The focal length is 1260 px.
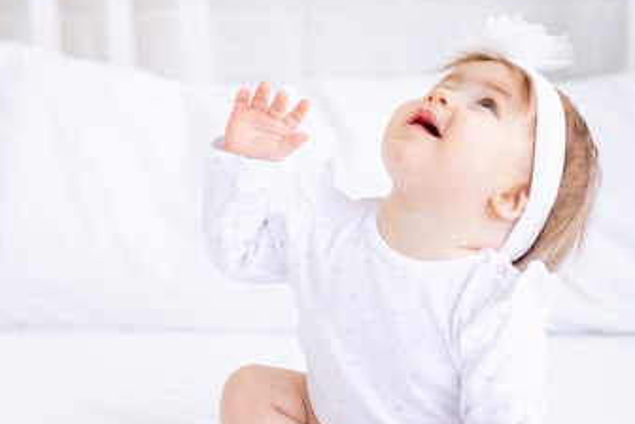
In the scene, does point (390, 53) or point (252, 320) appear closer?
point (252, 320)

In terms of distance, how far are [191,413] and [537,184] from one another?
0.44 m

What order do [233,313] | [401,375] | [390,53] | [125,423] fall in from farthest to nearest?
[390,53]
[233,313]
[125,423]
[401,375]

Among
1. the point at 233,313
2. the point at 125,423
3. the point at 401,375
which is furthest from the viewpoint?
the point at 233,313

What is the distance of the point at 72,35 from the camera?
1772mm

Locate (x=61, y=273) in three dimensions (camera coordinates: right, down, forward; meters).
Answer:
(-0.30, 0.07, 1.44)

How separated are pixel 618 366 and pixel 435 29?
60 centimetres

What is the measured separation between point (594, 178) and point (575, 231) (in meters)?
0.05

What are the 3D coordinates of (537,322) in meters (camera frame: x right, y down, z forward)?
(0.16, 0.08, 0.94)

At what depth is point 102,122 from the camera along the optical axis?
4.86 ft

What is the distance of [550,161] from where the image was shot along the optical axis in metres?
0.95

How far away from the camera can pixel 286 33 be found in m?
1.75

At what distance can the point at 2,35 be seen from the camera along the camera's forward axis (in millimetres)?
1788

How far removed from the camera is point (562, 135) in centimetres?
96

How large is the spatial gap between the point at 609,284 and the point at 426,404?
1.70ft

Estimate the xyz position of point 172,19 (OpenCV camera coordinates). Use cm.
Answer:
(-20, -27, 175)

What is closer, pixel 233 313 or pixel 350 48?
pixel 233 313

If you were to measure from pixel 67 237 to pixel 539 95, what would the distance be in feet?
2.22

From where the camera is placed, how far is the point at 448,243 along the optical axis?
0.97 m

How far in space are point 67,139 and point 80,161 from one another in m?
0.03

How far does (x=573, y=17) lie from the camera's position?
1712 mm

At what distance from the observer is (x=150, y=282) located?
1436 millimetres

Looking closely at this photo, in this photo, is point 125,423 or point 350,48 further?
point 350,48
